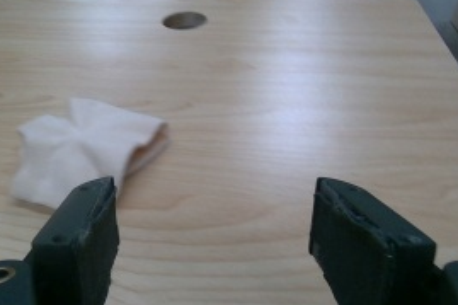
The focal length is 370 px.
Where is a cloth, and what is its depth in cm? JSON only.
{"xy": [99, 143], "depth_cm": 22.7}
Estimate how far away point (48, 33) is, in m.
0.41
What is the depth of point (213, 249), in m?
0.20
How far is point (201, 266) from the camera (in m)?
0.19
